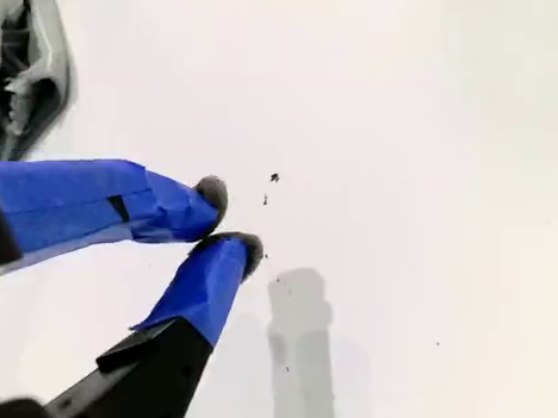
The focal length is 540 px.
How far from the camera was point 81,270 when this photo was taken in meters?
0.227

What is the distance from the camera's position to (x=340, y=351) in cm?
14.5

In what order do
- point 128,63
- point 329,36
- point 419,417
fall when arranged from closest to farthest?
point 419,417 < point 329,36 < point 128,63

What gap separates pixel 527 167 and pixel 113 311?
0.494 feet

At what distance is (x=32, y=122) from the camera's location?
0.977 feet

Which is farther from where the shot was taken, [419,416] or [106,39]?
[106,39]

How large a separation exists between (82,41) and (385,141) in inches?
8.68

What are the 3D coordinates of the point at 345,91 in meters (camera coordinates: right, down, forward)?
(0.021, -0.037, 0.170)

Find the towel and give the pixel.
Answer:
(0, 61)

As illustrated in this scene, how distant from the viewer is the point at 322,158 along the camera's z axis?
0.549 feet

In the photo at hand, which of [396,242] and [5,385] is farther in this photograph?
[5,385]

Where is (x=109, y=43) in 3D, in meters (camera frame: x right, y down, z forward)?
(-0.090, -0.088, 0.283)

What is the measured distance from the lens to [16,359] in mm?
235

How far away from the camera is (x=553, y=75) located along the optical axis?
130 millimetres

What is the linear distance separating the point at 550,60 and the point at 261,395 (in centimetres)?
11.7

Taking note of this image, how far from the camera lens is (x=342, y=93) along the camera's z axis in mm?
170

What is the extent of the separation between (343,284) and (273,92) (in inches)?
3.03

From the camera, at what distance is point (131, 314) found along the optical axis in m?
0.197
